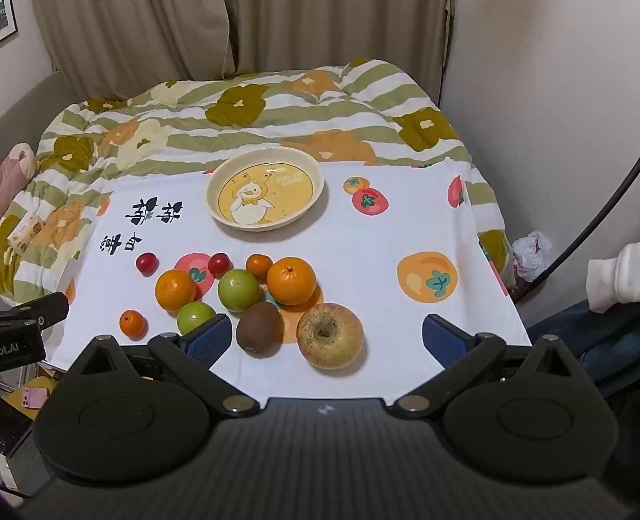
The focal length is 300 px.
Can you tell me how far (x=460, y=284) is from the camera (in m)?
0.384

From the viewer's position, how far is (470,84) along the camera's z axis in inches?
40.83

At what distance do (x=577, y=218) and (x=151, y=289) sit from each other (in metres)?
0.970

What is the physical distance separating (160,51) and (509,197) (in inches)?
66.10

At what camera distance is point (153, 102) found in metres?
1.171

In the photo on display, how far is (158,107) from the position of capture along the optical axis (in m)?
1.120

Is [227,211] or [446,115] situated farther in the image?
[446,115]

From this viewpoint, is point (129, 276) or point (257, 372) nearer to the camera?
point (257, 372)

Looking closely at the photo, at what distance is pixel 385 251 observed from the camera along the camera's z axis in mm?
425

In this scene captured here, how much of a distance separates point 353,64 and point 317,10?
13.02 inches

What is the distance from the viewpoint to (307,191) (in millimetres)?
491

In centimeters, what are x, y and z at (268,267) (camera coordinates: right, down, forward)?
(-7.2, 2.6, 38.2)

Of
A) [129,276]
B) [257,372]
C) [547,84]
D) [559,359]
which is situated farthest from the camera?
[547,84]

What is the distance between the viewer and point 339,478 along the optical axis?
0.037 meters

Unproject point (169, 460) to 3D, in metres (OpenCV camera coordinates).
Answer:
(-0.026, 0.036, 0.036)

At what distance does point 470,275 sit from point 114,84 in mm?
1862

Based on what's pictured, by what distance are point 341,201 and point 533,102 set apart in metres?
0.761

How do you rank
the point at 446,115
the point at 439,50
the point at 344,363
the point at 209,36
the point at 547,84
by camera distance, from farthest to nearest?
the point at 446,115 → the point at 439,50 → the point at 209,36 → the point at 547,84 → the point at 344,363

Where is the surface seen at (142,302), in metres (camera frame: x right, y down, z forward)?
(-0.269, 0.082, 0.376)

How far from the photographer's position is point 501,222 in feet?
2.162

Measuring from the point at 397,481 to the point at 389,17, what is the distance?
5.117 feet

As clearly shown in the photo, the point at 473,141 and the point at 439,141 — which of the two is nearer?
the point at 439,141

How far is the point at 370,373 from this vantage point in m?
0.321
